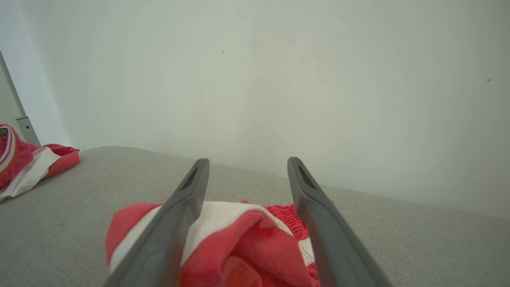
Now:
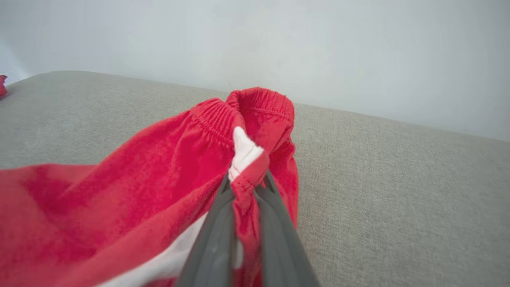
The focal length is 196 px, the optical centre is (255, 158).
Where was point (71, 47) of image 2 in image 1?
[123, 126]
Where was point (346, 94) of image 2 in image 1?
[339, 177]
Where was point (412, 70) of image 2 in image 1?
[387, 162]
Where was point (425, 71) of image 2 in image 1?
[397, 163]
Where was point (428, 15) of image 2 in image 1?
[391, 127]
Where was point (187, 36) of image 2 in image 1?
[219, 128]
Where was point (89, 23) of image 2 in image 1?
[144, 112]
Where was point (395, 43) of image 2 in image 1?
[371, 144]
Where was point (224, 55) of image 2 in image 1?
[245, 143]
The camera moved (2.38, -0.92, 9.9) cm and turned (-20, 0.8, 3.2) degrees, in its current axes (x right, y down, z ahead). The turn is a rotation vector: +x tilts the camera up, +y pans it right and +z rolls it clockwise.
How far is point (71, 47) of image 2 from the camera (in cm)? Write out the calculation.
In image 1: (123, 126)
Lens distortion: too large to triangulate
Estimated depth ~ 58.3 cm
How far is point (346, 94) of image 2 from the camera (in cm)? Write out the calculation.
In image 1: (339, 177)
Lens distortion: small
Without the rotation = (339, 177) rotated by (20, -0.8, -3.2) degrees = (337, 103)
Disparity in x = 337 - 346 = -9 px, too small to triangulate
Estimated depth ~ 41.2 cm
